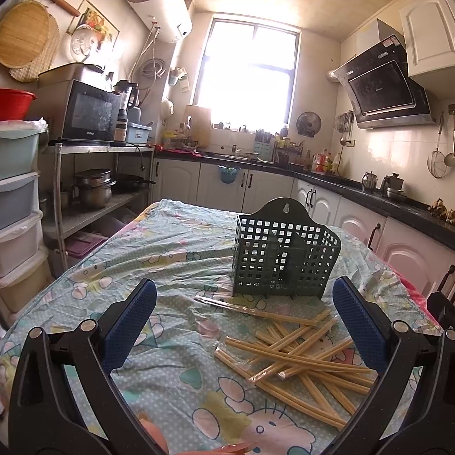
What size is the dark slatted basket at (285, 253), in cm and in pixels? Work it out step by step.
Real span ~ 17.6 cm
Edge pixels: (285, 295), (288, 197)
Span in pixels = sqrt((288 - 285)**2 + (295 - 197)**2) = 98 px
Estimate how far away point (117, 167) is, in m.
1.672
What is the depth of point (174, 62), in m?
1.740
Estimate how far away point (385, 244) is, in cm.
68.3
